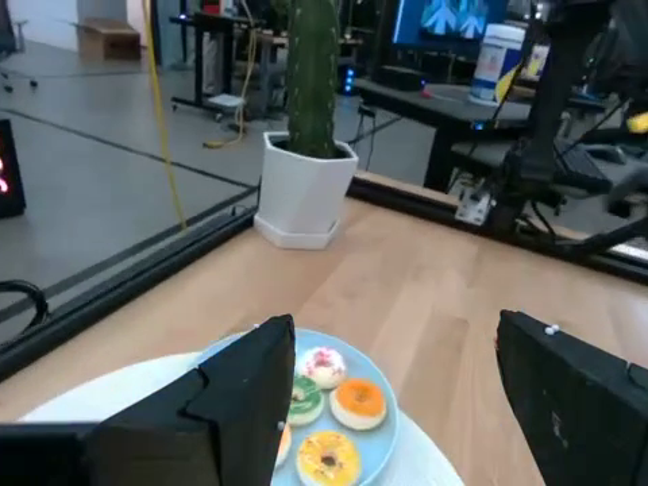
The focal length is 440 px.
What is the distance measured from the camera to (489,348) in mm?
492

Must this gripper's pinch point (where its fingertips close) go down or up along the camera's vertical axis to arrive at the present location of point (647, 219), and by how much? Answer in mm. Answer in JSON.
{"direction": "up", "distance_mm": 42}

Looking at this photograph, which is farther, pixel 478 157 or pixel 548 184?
pixel 478 157

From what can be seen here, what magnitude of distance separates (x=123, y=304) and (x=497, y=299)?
0.468m

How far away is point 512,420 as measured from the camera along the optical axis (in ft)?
1.314

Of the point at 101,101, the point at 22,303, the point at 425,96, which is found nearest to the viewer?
the point at 425,96

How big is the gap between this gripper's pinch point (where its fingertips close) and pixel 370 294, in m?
0.455

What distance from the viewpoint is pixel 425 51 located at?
4.343 feet

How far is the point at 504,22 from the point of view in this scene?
1.463 metres

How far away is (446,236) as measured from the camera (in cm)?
75.0

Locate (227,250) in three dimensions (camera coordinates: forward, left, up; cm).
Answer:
(61.3, 13.2, -1.0)

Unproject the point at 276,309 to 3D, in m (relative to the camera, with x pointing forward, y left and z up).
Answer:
(0.508, 0.054, -0.077)

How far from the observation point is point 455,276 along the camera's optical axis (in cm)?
63.1

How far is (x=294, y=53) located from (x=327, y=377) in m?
0.399

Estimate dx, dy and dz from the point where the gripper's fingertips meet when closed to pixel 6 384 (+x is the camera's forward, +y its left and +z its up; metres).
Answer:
(0.267, 0.280, -0.097)

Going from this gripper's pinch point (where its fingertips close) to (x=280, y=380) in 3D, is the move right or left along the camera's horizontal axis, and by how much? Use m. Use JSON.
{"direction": "left", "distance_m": 0.026}

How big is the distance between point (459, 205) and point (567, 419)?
805mm

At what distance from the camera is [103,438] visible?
0.127ft

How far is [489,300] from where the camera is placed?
58.6 centimetres

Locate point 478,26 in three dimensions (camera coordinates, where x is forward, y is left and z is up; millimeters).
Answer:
(1469, -532, 745)

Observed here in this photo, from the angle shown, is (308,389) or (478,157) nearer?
(308,389)

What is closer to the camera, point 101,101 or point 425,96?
point 425,96

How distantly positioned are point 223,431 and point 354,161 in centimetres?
56.1

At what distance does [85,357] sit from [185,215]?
2.176 meters

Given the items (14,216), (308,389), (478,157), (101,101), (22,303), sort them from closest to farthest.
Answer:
(308,389) → (478,157) → (22,303) → (14,216) → (101,101)

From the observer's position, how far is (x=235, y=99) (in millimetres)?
4508

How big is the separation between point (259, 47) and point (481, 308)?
472.0cm
